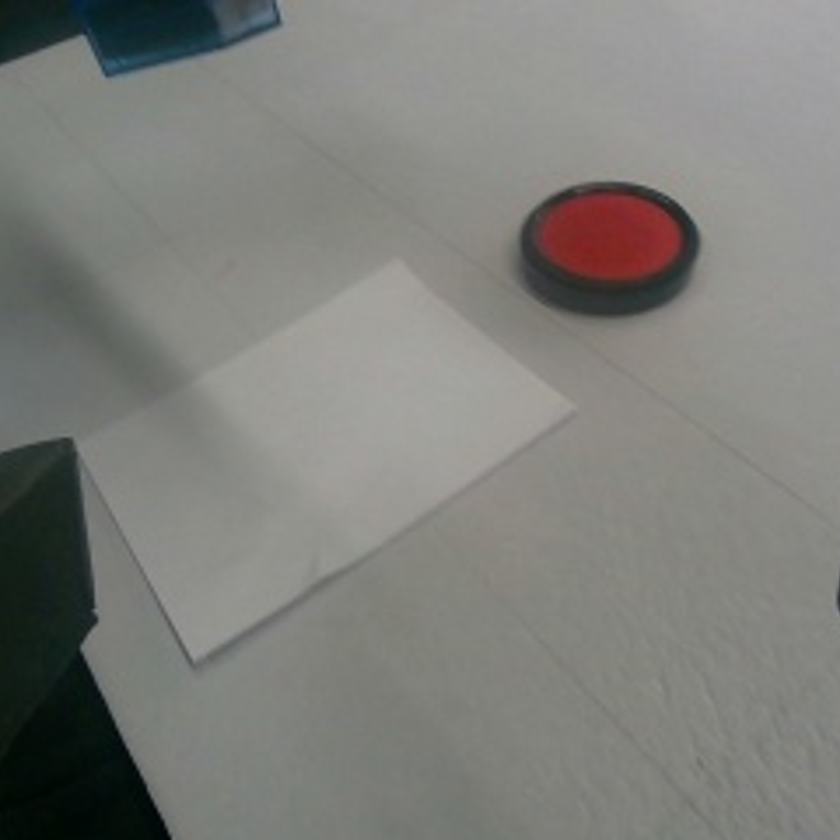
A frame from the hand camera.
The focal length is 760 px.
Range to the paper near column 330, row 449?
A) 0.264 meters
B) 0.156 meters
A)
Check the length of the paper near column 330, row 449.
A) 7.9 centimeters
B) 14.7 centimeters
B)
